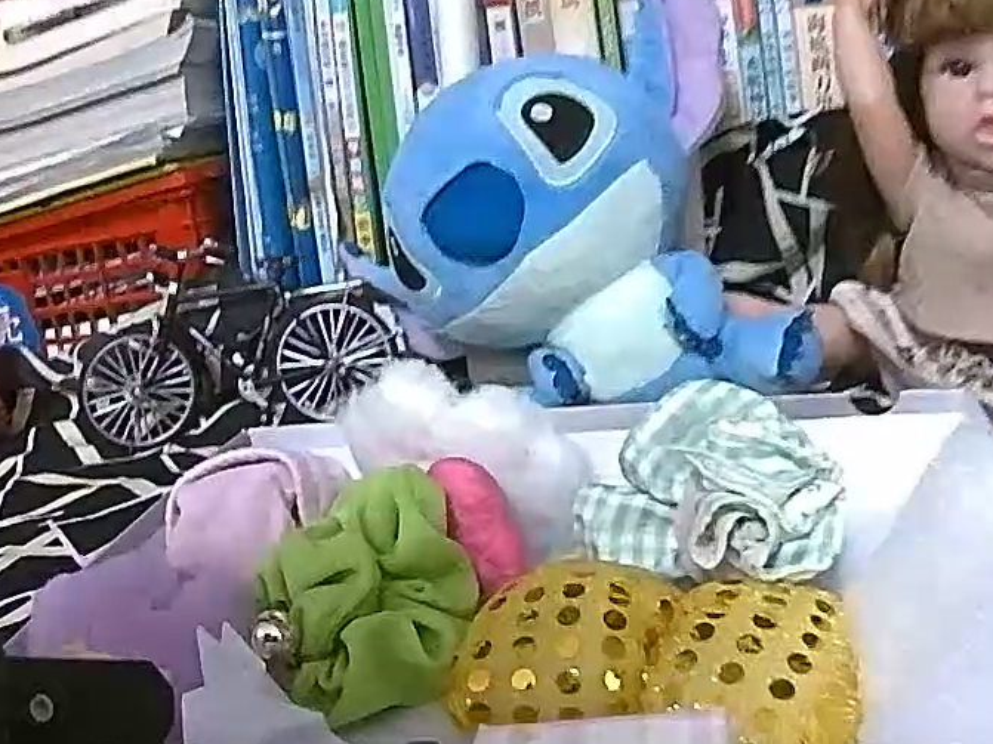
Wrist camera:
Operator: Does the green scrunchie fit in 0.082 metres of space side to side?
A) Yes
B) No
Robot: A)
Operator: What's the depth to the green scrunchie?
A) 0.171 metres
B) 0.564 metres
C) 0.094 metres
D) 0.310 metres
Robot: D)
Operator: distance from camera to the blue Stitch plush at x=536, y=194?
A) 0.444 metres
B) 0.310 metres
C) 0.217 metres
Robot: A)
